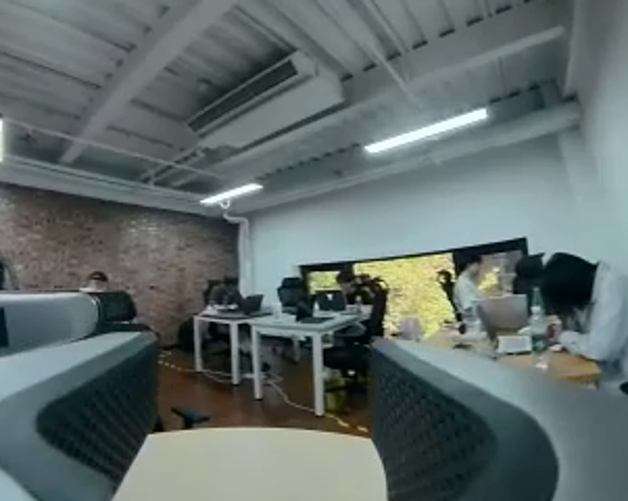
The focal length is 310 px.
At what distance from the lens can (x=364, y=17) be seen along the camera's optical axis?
1841 millimetres

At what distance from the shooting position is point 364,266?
4540 millimetres

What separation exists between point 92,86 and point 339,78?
87.28 inches

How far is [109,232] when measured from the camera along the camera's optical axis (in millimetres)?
3789

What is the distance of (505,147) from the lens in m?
3.326

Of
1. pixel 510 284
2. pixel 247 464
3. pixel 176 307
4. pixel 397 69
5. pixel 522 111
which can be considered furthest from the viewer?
pixel 176 307

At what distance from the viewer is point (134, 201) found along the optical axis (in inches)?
155.70

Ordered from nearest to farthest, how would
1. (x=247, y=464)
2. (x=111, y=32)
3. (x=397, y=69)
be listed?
(x=247, y=464)
(x=111, y=32)
(x=397, y=69)

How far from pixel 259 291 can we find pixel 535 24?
5.109 meters

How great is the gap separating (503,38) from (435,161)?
160.3cm

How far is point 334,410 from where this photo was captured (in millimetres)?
2573

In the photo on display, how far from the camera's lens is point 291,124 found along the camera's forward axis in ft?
9.414

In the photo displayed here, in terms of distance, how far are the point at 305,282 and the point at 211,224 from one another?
184.6cm

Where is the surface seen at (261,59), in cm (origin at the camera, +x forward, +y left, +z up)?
(215.2, 37.8, 148.1)

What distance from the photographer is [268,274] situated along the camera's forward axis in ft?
17.657

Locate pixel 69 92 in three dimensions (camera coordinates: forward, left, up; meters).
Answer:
(2.082, 2.175, 1.348)

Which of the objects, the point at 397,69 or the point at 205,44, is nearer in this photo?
the point at 205,44

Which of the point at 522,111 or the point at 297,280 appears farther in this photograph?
the point at 297,280

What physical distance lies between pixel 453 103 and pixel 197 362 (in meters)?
4.019

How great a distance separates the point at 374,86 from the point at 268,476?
263.0 cm

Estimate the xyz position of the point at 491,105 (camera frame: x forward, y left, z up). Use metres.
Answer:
(3.121, -2.022, 1.515)

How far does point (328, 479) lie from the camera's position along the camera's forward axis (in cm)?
58.5

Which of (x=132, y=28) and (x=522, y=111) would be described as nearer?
(x=132, y=28)
